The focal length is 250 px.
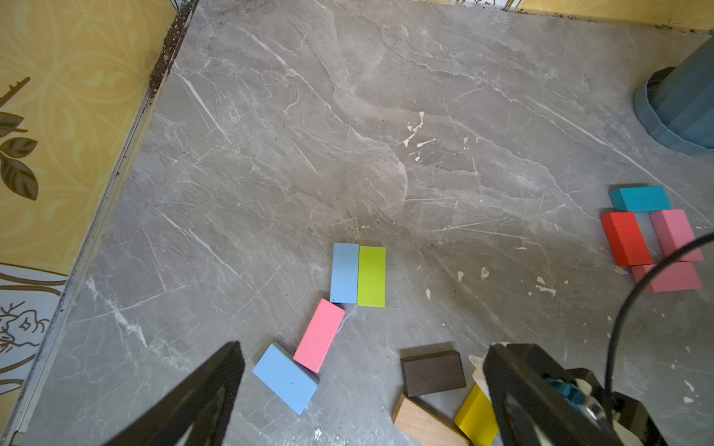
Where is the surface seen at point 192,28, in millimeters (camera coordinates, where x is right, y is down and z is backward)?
(-259, -272, -387)

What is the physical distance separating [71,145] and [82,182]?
1.68 inches

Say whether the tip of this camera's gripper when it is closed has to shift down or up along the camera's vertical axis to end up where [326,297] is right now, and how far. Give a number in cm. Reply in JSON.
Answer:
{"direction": "down", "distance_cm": 3.5}

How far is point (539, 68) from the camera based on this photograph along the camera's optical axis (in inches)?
15.48

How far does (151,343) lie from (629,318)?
52.6 cm

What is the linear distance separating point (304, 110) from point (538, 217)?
1.108 ft

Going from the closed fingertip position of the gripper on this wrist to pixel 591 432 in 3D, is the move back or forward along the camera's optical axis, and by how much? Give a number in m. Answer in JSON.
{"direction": "back", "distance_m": 0.040}

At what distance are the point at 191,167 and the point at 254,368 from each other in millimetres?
238

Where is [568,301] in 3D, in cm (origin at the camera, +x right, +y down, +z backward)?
(24.2, 9.3, -28.8)

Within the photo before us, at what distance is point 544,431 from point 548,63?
0.51 metres

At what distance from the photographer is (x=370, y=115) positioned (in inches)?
13.92

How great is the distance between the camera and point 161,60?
39.4 cm

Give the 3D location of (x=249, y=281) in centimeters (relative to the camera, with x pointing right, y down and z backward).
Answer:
(-12.3, 6.9, -28.1)

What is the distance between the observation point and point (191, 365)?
0.836 feet

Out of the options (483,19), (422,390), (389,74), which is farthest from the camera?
(483,19)

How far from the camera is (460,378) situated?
9.72 inches

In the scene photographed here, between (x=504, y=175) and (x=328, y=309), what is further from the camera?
(x=504, y=175)

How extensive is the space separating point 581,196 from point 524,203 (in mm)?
80

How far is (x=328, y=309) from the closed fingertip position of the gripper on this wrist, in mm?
173

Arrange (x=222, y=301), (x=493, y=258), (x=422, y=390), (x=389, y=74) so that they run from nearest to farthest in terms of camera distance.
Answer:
1. (x=422, y=390)
2. (x=222, y=301)
3. (x=493, y=258)
4. (x=389, y=74)

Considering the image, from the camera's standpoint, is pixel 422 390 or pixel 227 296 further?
pixel 227 296

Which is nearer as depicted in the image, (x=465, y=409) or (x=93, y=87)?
(x=465, y=409)

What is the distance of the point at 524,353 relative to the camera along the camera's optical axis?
0.18 meters

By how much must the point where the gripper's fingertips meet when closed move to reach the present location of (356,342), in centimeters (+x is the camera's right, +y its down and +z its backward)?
(-0.2, 7.6, -17.2)

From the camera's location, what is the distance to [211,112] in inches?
13.54

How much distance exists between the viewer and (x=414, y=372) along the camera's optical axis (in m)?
0.25

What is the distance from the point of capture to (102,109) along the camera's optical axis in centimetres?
33.1
